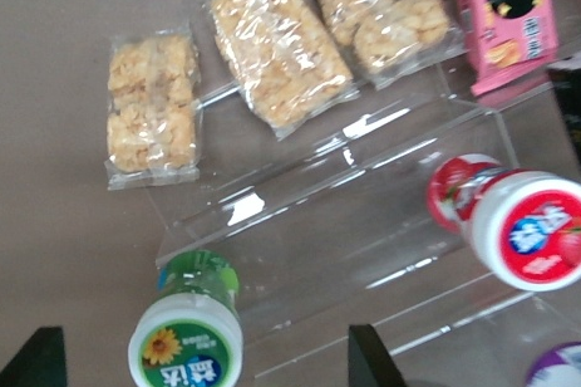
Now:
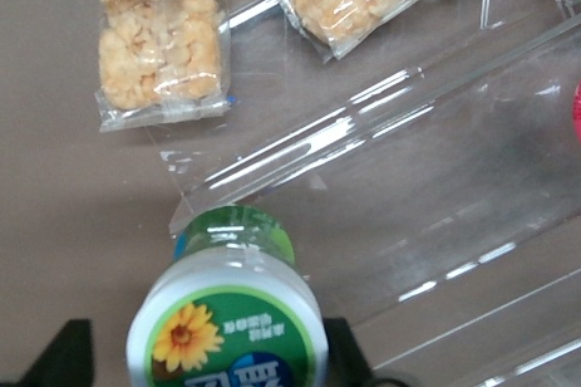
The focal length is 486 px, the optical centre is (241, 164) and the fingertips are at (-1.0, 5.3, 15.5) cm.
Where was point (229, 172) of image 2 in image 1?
[201, 214]
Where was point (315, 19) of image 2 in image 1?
[263, 111]
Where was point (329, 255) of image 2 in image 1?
[273, 275]
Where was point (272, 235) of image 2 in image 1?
[222, 274]
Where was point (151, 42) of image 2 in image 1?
[145, 125]
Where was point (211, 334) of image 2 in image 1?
[175, 344]
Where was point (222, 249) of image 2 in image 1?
[184, 295]
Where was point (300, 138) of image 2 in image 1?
[252, 192]
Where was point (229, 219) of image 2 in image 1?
[194, 262]
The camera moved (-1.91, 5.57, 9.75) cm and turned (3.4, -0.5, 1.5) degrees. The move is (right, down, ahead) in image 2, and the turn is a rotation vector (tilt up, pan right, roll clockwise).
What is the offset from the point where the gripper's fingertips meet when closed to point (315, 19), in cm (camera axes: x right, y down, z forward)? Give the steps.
Same point in image 1: (263, 111)
Lens distortion: small
With the camera's turn undone = (263, 111) rotated by (-3.4, 0.5, -1.5) degrees = (266, 139)
Shift in y = 139 − 19 = 120 px
Pixels from centre = 139 − 164 = -25 px
Depth = (focal length × move down − pixels from centre × move ahead) / shift = (486 × 5.57 − (-25) × 9.75) / 120 = (2707.02 − (-243.75)) / 120 = 2950.77 / 120 = 24.6 cm
Right of the camera = (x − centre x) × depth / focal length = (315 − 241) × 24.6 / 486 = 3.7 cm
Down from the camera = (y − centre y) × depth / focal length = (19 − 164) × 24.6 / 486 = -7.3 cm
Offset = (right, down, depth) − fingertips = (3.7, -7.3, 24.6) − (-1.0, 5.3, 15.5) = (4.7, -12.6, 9.1) cm
Between the fingers? no
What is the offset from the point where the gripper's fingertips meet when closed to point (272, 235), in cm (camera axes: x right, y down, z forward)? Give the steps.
Same point in image 1: (222, 274)
Lens distortion: small
With the camera's turn undone = (222, 274) rotated by (-3.4, 0.5, -1.5) degrees = (229, 305)
Shift in y = 305 − 235 = 70 px
Pixels from centre = 305 − 164 = 141 px
Depth = (focal length × move down − pixels from centre × move ahead) / shift = (486 × 5.57 − 141 × 9.75) / 70 = (2707.02 − 1374.75) / 70 = 1332.27 / 70 = 19.0 cm
Right of the camera = (x − centre x) × depth / focal length = (272 − 241) × 19.0 / 486 = 1.2 cm
Down from the camera = (y − centre y) × depth / focal length = (235 − 164) × 19.0 / 486 = 2.8 cm
Offset = (right, down, depth) − fingertips = (1.2, 2.8, 19.0) − (-1.0, 5.3, 15.5) = (2.2, -2.5, 3.5) cm
Between the fingers? no
